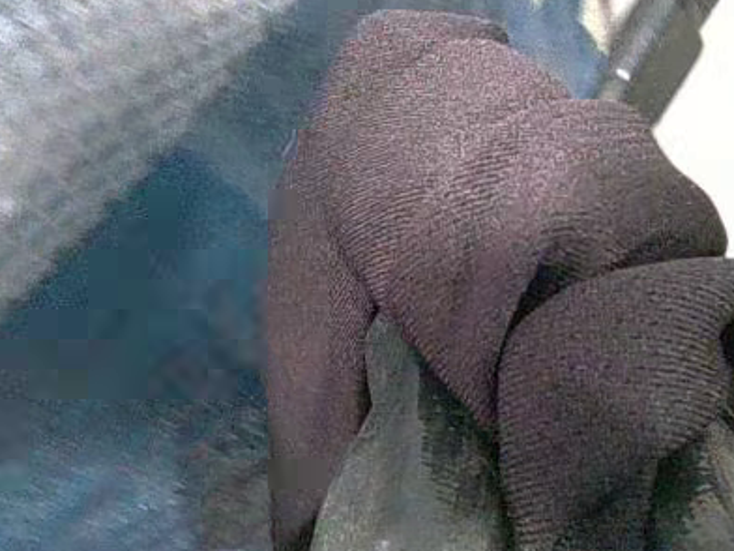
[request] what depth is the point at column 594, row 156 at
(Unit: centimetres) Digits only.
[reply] 6.9
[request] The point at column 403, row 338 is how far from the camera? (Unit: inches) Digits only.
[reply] 3.0
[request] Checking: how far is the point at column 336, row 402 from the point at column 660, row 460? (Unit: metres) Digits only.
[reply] 0.050
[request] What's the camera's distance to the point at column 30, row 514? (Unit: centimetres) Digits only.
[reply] 21.5
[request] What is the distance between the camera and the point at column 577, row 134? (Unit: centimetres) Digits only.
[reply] 7.1
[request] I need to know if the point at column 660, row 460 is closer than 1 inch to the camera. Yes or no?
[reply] no
